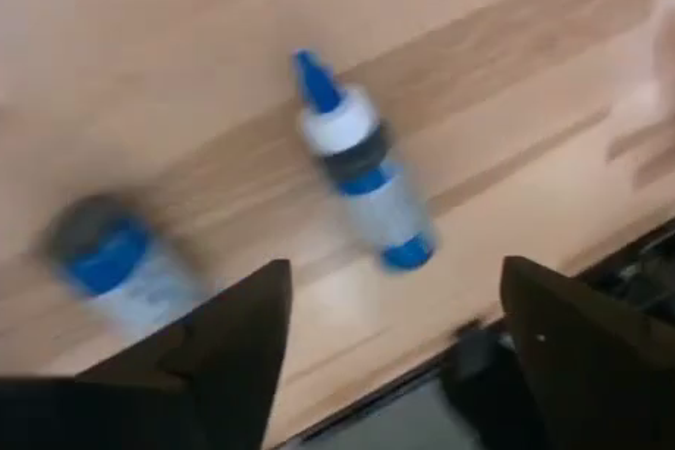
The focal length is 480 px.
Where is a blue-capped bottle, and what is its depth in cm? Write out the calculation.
Pixel: (342, 123)
Edge pixels: (328, 177), (389, 141)
Size in pixels = sqrt((389 - 328)^2 + (177 - 141)^2) = 71 px
True size ≈ 2.9 cm
Depth = focal length * true size / size in pixels = 480 * 2.9 / 71 = 19.6 cm
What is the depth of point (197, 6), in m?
0.169
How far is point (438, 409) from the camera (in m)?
0.394
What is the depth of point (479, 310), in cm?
34.0
